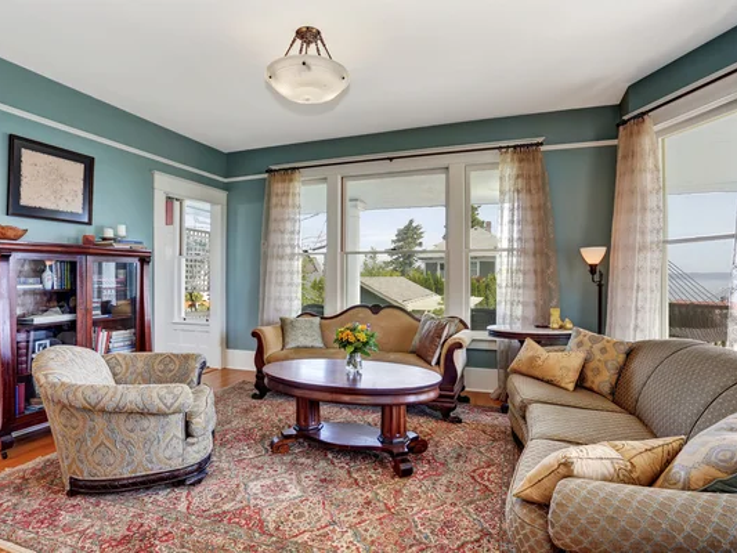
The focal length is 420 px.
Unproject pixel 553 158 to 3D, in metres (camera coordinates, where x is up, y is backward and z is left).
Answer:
(1.21, -4.30, -1.90)

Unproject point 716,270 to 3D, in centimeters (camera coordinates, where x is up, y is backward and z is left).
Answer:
(5, -311, -258)

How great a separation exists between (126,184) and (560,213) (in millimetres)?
4411

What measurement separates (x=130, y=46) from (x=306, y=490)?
324 cm

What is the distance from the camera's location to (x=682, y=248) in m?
3.40

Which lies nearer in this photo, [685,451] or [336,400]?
[685,451]

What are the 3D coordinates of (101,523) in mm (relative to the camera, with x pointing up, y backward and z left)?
(-1193, -2013, 1290)

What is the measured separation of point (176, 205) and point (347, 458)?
15.6 feet

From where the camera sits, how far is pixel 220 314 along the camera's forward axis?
5552 mm

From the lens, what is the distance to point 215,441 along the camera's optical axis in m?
3.06

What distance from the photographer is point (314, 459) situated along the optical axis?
108 inches

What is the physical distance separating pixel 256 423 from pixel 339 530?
1640mm

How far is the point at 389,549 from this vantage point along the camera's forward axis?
185cm

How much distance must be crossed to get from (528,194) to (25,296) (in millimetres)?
4418

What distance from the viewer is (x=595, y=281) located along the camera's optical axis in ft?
13.3

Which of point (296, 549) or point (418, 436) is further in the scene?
point (418, 436)

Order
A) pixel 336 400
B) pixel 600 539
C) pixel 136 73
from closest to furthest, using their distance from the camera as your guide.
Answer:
pixel 600 539 < pixel 336 400 < pixel 136 73

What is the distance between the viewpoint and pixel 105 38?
2893 mm

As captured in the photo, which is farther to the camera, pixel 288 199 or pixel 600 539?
pixel 288 199

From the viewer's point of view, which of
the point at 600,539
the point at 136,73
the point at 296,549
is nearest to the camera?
the point at 600,539

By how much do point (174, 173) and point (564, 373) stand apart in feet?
14.7

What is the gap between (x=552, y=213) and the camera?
14.1 ft

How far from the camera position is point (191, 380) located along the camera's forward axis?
9.28 ft
